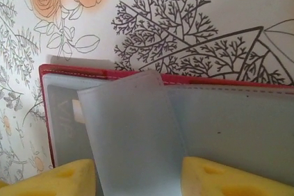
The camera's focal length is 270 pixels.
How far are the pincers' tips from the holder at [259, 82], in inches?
Around 1.9 in

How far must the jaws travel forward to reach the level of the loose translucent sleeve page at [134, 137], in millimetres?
Around 6 mm

